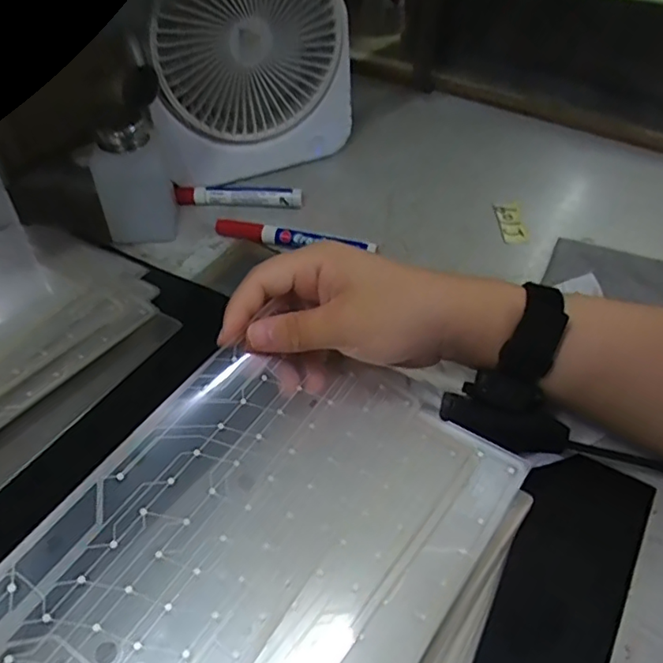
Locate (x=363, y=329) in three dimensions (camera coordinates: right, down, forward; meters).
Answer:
(0.017, -0.001, 0.312)

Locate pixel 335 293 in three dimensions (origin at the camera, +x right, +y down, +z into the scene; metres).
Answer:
(0.002, -0.021, 0.321)

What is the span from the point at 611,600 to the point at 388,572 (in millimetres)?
118

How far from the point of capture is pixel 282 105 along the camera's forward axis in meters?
0.538

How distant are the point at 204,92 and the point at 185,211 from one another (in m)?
0.104

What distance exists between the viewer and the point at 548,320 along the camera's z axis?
0.315 metres

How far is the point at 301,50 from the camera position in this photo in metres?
0.515

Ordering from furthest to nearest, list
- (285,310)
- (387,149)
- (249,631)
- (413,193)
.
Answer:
(387,149) > (413,193) > (285,310) > (249,631)

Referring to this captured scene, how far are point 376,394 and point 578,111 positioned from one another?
56.1 cm

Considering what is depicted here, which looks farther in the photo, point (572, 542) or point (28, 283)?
point (28, 283)

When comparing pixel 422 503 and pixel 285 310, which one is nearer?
pixel 422 503

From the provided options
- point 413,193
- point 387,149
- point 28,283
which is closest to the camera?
point 28,283

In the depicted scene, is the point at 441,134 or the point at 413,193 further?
the point at 441,134

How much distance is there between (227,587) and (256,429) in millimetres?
79

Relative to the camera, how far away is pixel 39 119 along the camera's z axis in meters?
0.593

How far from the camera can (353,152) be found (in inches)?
23.97

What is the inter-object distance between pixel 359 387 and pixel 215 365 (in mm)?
85

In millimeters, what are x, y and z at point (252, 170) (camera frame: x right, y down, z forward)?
(-76, -156, 559)

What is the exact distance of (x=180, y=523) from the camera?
27.9 centimetres

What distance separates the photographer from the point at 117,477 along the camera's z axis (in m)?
0.277

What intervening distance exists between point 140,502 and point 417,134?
0.489 metres

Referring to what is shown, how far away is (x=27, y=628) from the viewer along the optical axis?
9.52 inches

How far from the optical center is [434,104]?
0.681 metres
